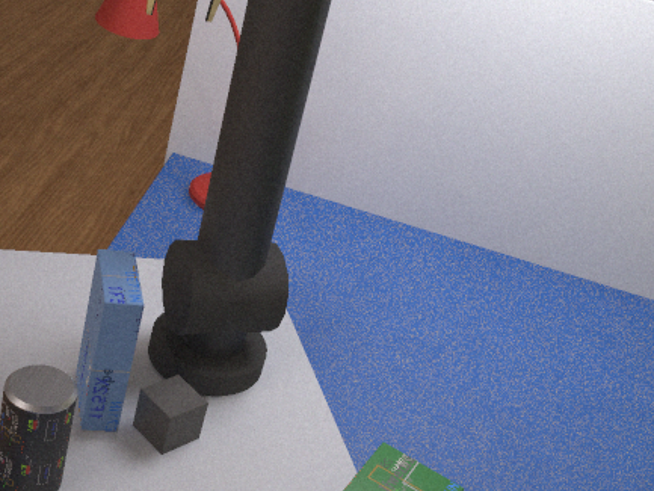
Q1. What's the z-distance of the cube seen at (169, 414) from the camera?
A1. 1029 millimeters

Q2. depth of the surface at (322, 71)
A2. 1544 millimeters

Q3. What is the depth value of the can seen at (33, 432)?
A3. 896 millimeters

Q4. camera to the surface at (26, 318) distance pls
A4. 1180 millimeters

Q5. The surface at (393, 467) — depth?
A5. 1096 millimeters

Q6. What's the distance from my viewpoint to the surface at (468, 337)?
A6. 1407 millimeters

